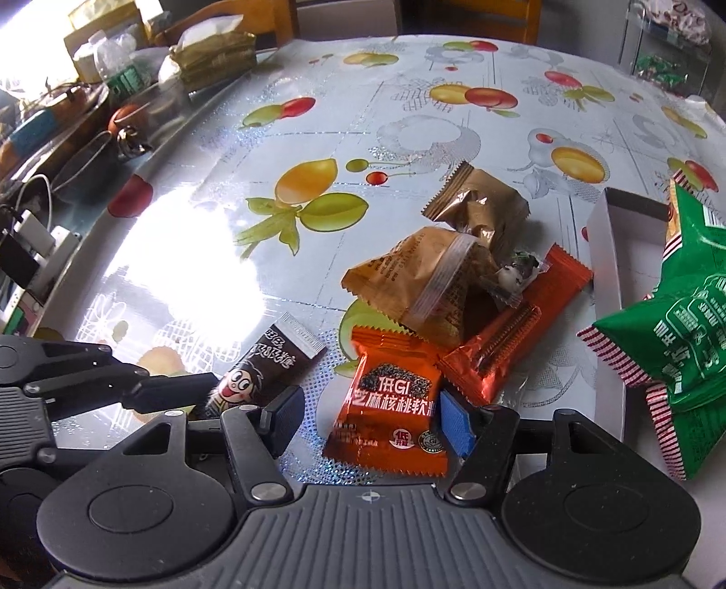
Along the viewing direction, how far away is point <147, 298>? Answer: 23.0 centimeters or so.
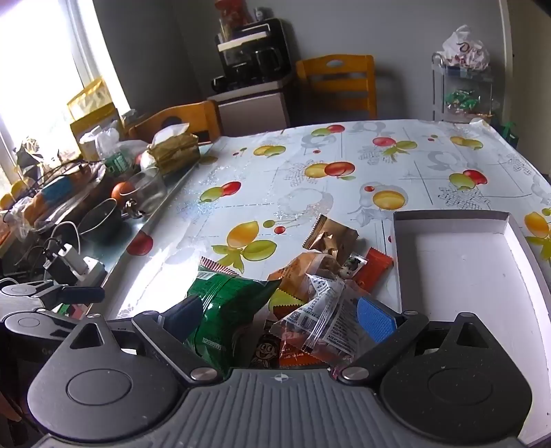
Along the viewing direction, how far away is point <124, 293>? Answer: 36.2 centimeters or so.
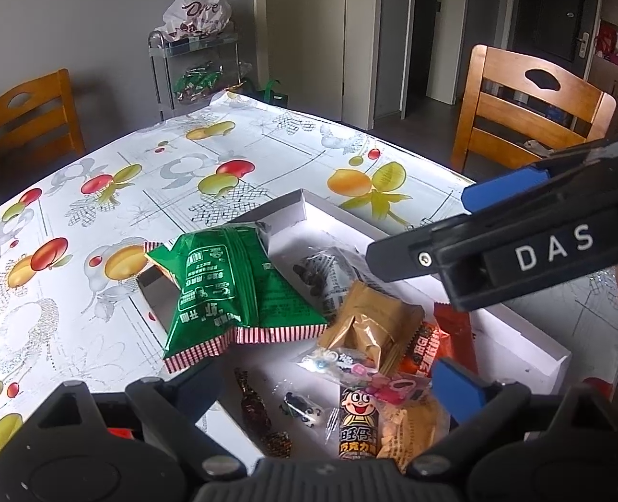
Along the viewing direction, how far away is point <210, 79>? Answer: 131.8 centimeters or so.
